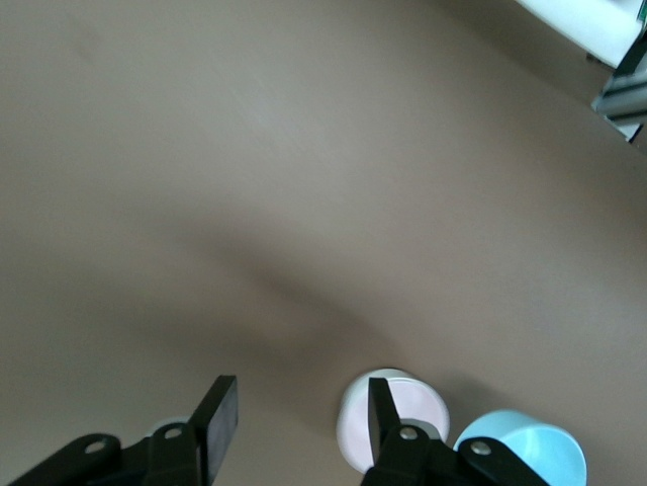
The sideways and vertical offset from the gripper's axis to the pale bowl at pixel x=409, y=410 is 0.112 m to the right and 0.164 m down.
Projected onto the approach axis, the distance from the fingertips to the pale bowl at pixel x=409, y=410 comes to 0.300 m.
